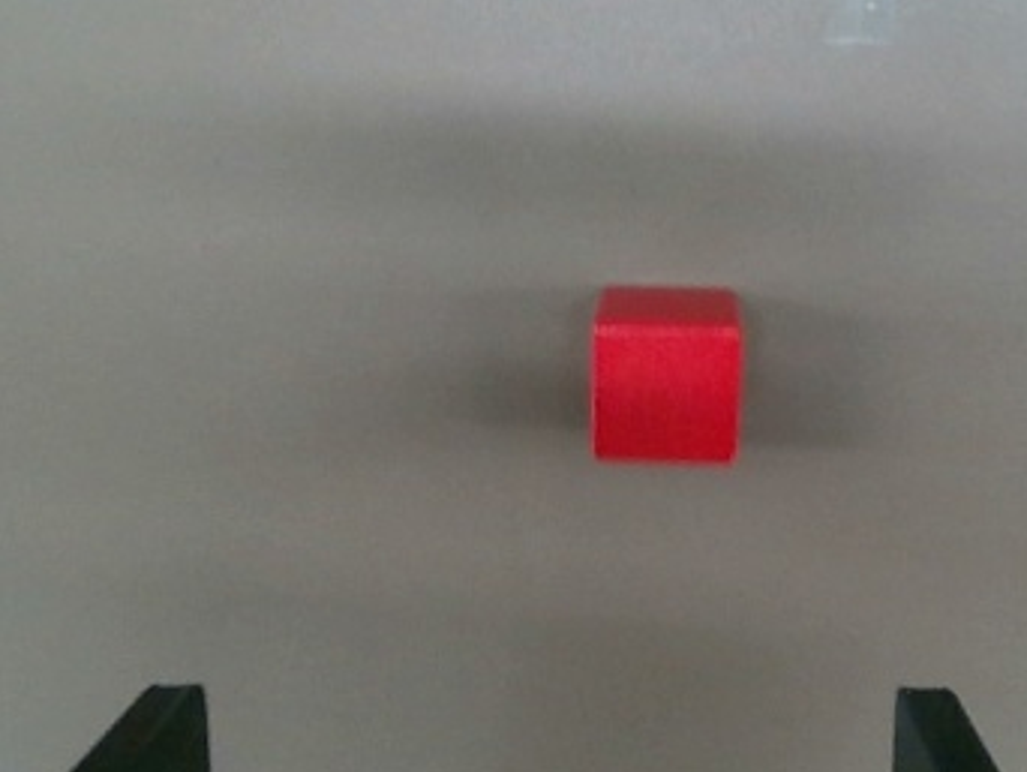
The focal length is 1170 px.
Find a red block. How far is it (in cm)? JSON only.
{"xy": [668, 343], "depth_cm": 38.1}
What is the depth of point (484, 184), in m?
0.42
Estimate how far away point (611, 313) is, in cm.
39.3
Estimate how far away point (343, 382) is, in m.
0.44
